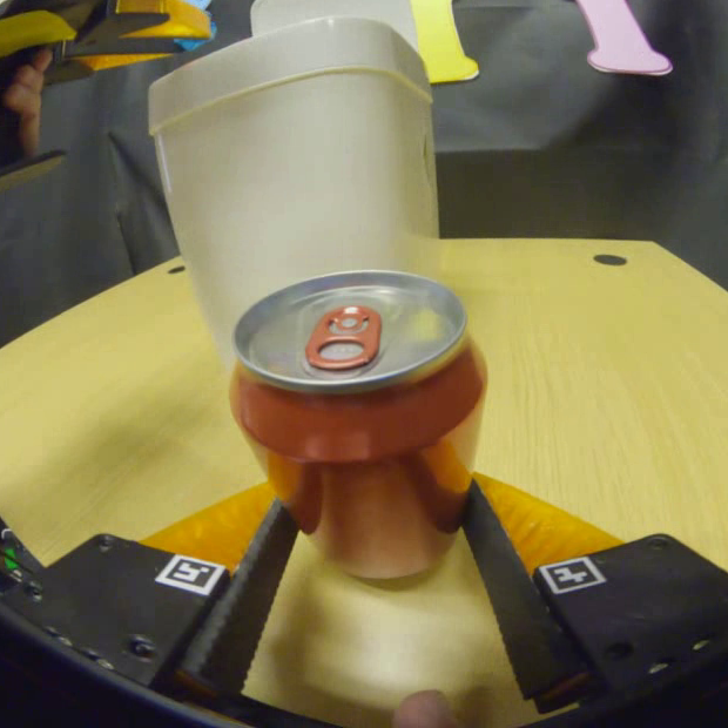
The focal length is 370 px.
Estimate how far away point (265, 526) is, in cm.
9.9
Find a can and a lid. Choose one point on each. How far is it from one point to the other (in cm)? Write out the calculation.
Can: at (357, 389), depth ≈ 7.4 cm
Lid: at (357, 330), depth ≈ 9.0 cm
Difference across the image ≈ 1.3 cm
Depth difference = 9.0 − 7.4 = 1.6 cm
Total distance = √(difference across the image² + depth difference²) = √(1.3² + 1.6²) = 2.1 cm
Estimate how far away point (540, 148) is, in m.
0.561
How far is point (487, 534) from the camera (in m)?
0.098
